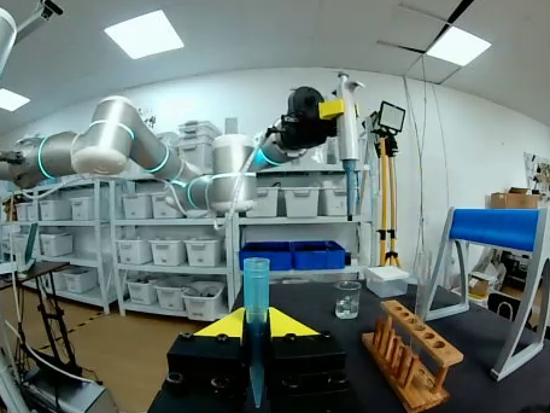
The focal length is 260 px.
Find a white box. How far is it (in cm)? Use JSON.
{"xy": [299, 198], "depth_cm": 193.2}
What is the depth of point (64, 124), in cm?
275.3
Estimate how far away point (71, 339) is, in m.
1.52
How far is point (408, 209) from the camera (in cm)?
244.7
